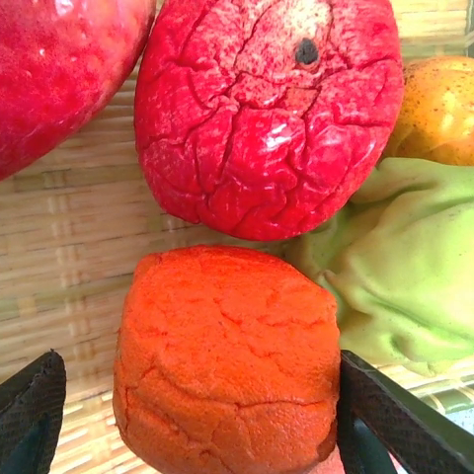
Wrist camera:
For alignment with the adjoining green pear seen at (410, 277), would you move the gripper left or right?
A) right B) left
A
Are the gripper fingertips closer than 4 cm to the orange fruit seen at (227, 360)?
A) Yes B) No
A
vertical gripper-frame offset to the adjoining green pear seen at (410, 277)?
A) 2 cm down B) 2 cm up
B
